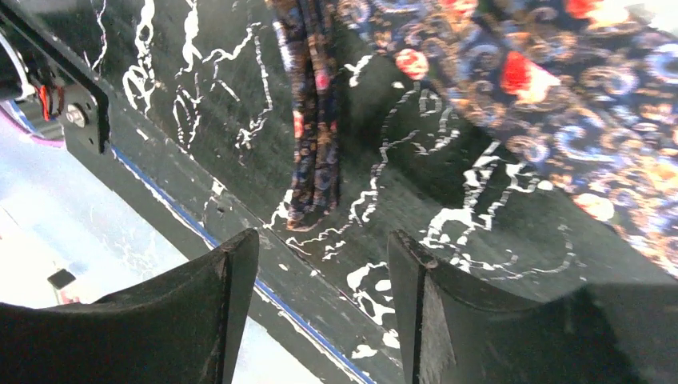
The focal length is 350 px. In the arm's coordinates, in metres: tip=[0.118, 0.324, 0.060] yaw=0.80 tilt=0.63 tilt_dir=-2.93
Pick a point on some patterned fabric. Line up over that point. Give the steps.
Patterned fabric: at (554, 70)
Going straight down, the gripper lands at: (368, 190)
Error right in the picture ~ 0.067 m
Error up in the picture ~ 0.068 m
Picture right, in the arm's axes = (cos(yaw), sin(yaw)) = (cos(0.80), sin(0.80)) = (0.697, 0.717)
Picture up, in the arm's axes = (-sin(yaw), cos(yaw)) = (-0.717, 0.697)
Move = error right * picture right + error up * picture up = 0.067 * (0.697, 0.717) + 0.068 * (-0.717, 0.697) = (-0.002, 0.095) m
Target = tip + move = (0.118, 0.324) + (-0.002, 0.095) = (0.116, 0.419) m
Length of the move = sqrt((-0.002)**2 + 0.095**2) = 0.095 m
Lined up before moving (within 0.02 m)? 0.095 >= 0.02, so no
